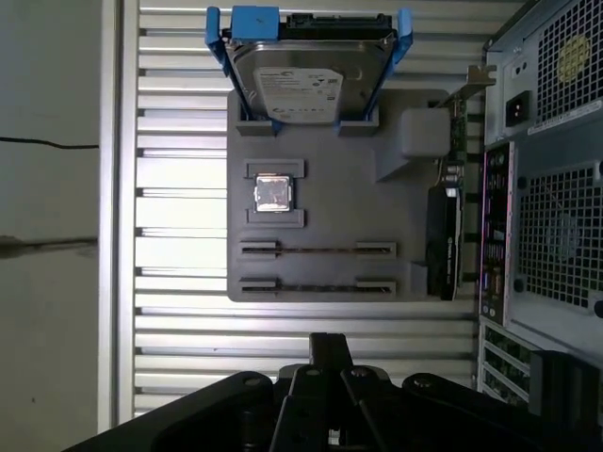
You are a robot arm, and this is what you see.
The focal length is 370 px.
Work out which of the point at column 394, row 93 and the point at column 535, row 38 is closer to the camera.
the point at column 535, row 38
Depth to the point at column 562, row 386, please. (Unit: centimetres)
22.4 cm
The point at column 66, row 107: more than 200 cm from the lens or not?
no
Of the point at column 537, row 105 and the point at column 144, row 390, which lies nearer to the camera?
the point at column 537, row 105
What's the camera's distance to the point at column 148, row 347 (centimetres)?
37.0 cm
